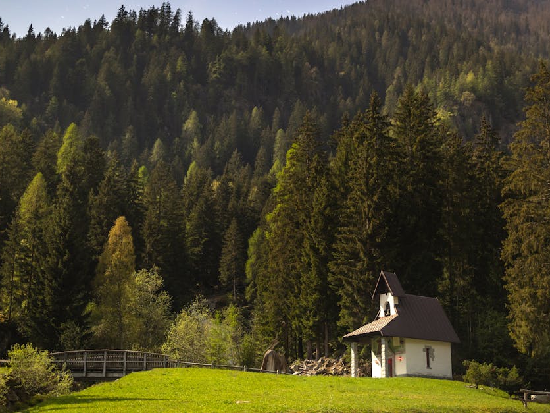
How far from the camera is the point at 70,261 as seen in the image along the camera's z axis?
55661mm

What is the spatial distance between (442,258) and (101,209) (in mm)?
39587

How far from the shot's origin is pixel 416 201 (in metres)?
54.8

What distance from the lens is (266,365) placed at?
4484 centimetres

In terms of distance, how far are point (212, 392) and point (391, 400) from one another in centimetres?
793

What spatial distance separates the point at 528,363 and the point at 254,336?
29.3 m

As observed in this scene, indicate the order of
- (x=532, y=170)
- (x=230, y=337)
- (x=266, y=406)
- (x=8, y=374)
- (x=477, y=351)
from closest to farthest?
(x=266, y=406), (x=8, y=374), (x=532, y=170), (x=477, y=351), (x=230, y=337)

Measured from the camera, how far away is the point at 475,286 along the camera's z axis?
181 ft

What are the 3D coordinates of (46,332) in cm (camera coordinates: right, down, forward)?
(-1862, 1029, 5232)

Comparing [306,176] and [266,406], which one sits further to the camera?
[306,176]

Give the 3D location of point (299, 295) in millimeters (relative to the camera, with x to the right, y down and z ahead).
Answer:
(2203, 7951, 58075)

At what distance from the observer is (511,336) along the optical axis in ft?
135

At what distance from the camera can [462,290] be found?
177 feet

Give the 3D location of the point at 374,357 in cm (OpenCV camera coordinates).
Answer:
(677, 1030, 4450)

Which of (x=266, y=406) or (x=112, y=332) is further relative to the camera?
(x=112, y=332)

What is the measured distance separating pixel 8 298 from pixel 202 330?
19256 millimetres

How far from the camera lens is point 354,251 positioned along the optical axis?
51.9 m

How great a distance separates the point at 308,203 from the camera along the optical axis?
59285 mm

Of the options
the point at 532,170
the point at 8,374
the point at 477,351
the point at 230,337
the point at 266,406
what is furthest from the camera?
the point at 230,337

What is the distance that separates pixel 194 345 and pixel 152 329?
798 centimetres

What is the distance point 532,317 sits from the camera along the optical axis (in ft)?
132

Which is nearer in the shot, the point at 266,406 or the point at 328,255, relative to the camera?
the point at 266,406

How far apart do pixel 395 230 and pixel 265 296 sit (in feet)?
49.5
